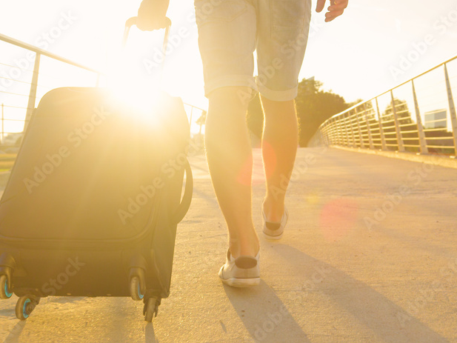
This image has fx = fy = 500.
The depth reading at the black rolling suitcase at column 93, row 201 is 115.5 cm.
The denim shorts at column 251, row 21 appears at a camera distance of 152.0 cm.
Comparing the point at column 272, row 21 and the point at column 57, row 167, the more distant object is the point at column 272, row 21.
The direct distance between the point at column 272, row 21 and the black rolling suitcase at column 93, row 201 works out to 80.1 cm.
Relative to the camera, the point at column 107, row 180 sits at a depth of 118.3 cm.
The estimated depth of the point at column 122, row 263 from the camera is 111.1 cm.
